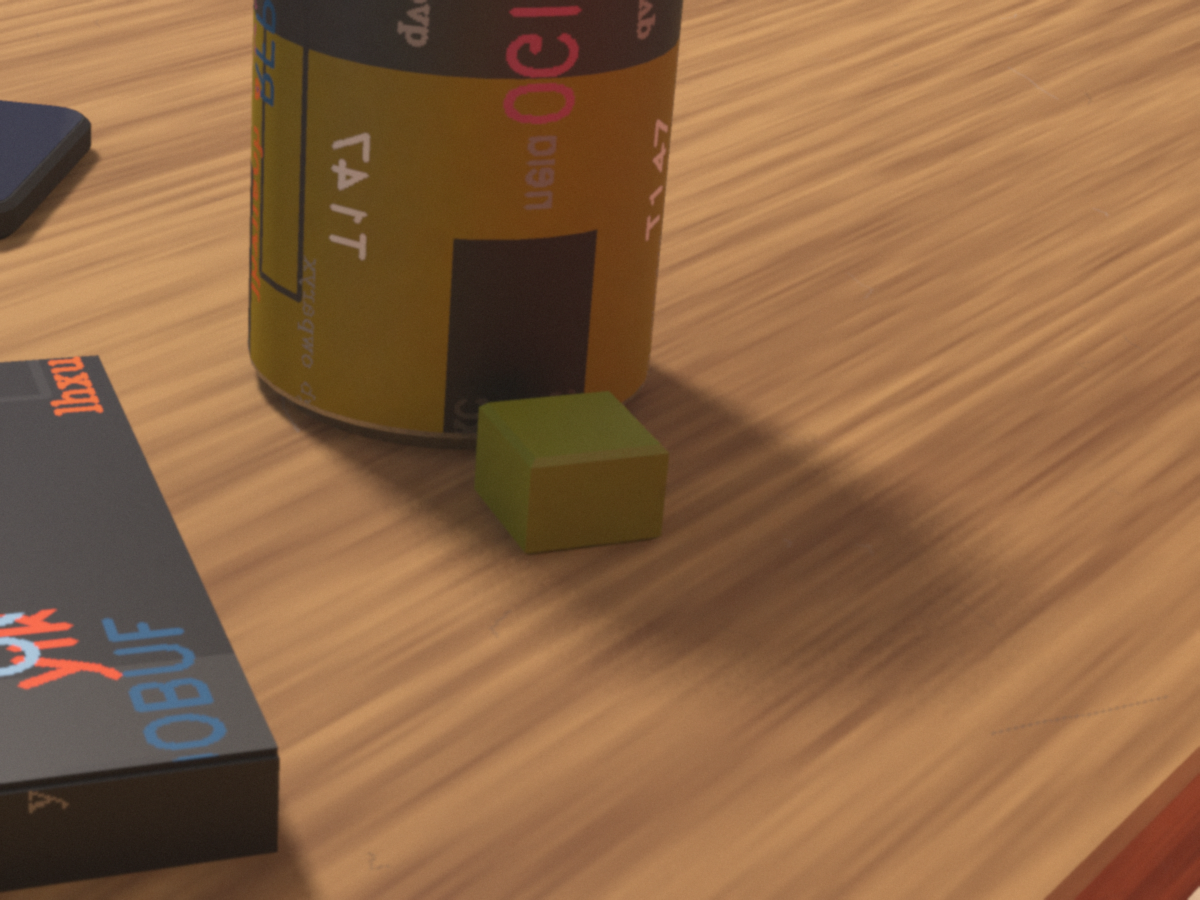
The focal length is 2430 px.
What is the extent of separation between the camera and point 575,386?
0.422 meters

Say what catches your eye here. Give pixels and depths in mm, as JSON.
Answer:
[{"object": "block", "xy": [570, 472], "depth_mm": 385}]

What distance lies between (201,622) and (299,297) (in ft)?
0.324

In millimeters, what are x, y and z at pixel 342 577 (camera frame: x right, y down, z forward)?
(-40, 20, 378)

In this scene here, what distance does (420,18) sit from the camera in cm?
38.7

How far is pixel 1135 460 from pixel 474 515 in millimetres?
125

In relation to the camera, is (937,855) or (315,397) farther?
(315,397)

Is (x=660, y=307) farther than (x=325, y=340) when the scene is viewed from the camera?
Yes

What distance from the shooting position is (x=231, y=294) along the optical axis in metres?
0.480

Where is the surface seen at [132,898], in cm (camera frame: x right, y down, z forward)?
(-5.8, 5.5, 30.0)

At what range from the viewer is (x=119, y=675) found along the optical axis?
0.318m

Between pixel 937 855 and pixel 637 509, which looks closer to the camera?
pixel 937 855

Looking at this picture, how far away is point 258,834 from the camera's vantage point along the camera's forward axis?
1.012 ft

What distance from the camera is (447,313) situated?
408mm

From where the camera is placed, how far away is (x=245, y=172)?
1.792ft

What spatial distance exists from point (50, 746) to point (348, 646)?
0.066m

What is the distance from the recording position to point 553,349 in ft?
1.366
